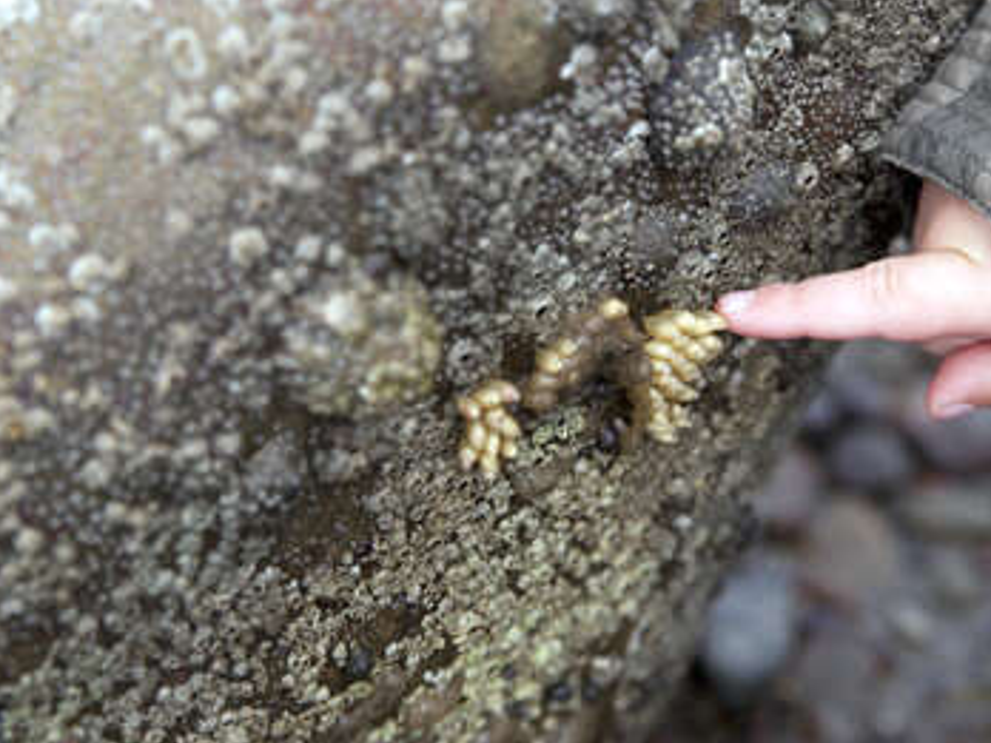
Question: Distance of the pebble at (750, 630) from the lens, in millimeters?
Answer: about 783 mm

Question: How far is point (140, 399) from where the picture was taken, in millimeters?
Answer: about 374 mm

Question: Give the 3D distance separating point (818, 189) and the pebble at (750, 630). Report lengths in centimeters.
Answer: about 37.4 cm

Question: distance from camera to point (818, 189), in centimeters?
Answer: about 44.8 cm

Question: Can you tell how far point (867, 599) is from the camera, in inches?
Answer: about 34.1 in

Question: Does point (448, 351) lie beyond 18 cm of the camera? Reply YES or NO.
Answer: YES

